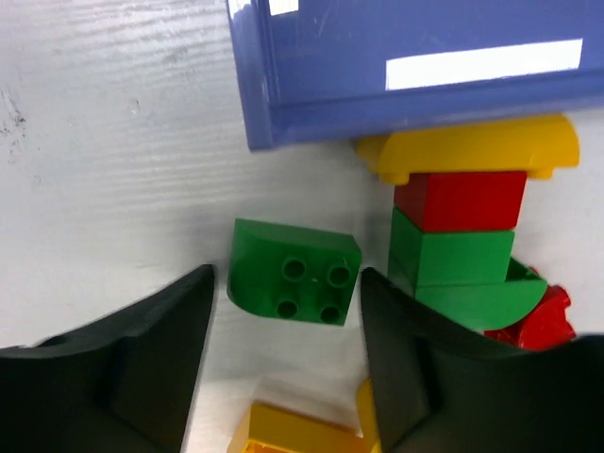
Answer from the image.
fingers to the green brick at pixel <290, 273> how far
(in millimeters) The gap is 19 millimeters.
